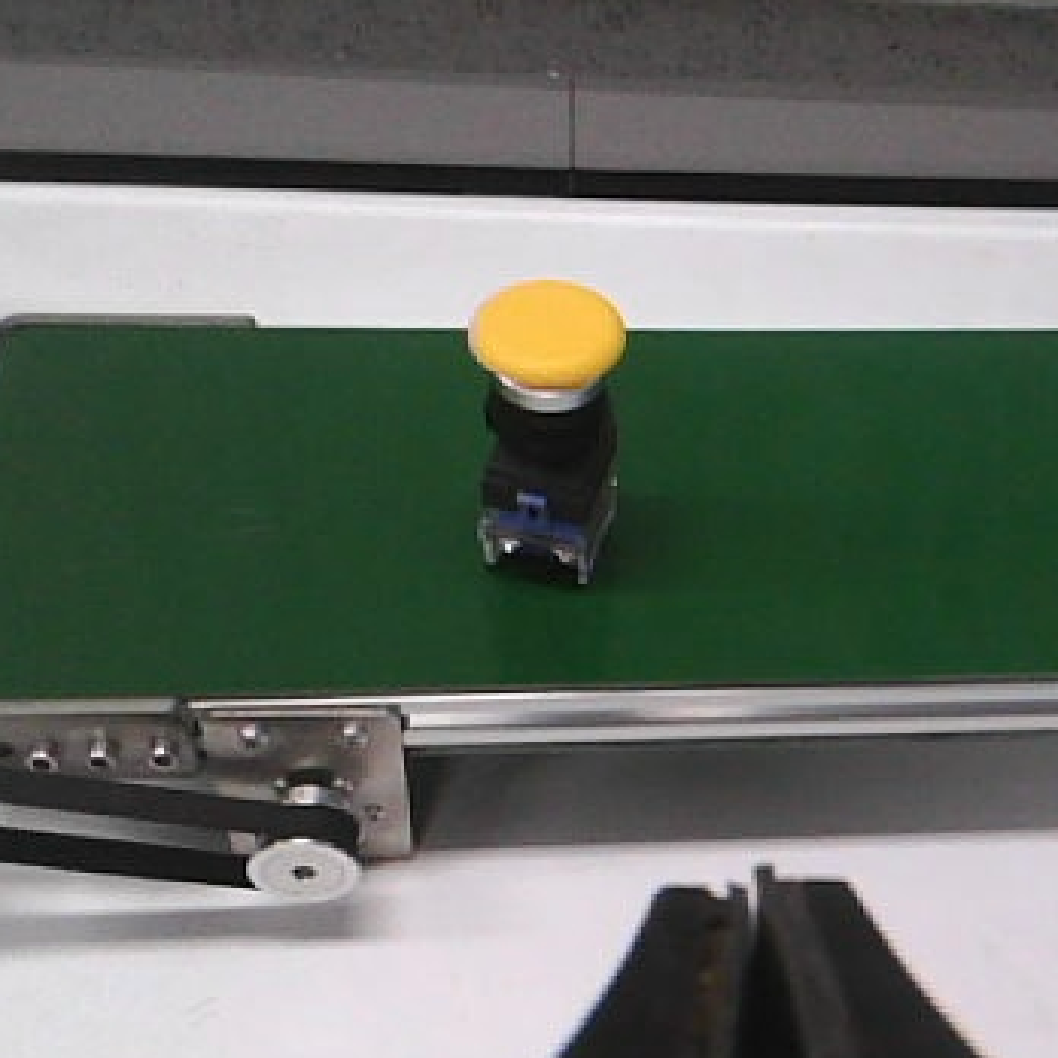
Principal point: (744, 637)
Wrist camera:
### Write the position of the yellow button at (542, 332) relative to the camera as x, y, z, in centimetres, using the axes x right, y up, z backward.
(-4.9, 7.4, -36.1)

